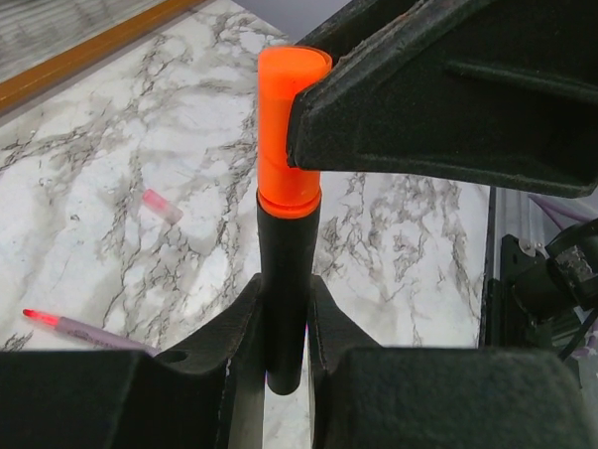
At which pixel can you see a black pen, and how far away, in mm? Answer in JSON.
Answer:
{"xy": [285, 249], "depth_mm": 101}

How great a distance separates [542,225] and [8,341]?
69.2cm

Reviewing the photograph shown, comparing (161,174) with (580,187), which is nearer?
(580,187)

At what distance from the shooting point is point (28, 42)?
42.5 centimetres

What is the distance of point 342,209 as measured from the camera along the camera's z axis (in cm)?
46.7

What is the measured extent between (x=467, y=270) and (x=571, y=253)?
0.390ft

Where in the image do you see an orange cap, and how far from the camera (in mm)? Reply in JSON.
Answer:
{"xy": [275, 125], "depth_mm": 83}

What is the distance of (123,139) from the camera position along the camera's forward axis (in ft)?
1.33

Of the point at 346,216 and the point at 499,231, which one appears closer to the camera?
the point at 346,216

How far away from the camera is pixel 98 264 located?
325 mm

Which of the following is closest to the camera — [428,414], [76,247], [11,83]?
[428,414]

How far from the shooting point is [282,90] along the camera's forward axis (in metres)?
0.08

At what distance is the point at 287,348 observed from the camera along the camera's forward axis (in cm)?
12.7

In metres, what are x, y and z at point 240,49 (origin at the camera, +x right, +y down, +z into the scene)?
(-0.085, -0.254, 0.569)

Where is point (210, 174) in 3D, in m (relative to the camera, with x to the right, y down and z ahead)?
(-0.095, -0.054, 0.422)

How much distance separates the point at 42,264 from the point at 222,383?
31.5 cm

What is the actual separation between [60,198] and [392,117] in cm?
34.9

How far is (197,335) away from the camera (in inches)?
3.54

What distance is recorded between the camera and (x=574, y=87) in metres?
0.09
